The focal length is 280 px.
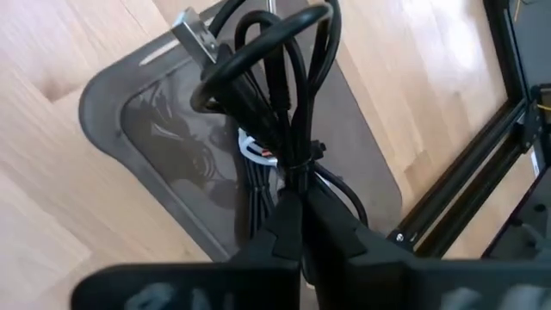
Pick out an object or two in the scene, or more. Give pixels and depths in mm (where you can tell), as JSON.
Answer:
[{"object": "clear grey tray", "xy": [113, 102]}, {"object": "plug", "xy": [194, 34]}, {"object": "tied waist", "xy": [296, 168], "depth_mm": 104}]

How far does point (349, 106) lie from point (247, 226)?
0.16 m

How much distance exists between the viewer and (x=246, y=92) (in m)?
0.10

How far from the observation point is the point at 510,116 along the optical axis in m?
0.40

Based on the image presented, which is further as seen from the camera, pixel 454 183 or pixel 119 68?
pixel 454 183

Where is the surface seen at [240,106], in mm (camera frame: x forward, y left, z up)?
(96, 12, 17)

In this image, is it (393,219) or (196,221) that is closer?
(196,221)

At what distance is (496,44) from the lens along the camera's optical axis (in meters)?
0.39

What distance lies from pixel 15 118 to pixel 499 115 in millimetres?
548

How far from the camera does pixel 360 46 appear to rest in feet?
0.94

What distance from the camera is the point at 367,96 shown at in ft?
0.98

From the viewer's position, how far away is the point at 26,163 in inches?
6.98

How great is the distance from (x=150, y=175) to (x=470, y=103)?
1.361 feet

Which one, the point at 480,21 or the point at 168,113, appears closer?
the point at 168,113

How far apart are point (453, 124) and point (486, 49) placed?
12.3 cm

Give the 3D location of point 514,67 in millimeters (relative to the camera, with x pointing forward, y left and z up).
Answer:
(391, -339, 125)

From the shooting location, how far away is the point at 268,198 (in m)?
0.24

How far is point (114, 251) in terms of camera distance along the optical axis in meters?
0.20
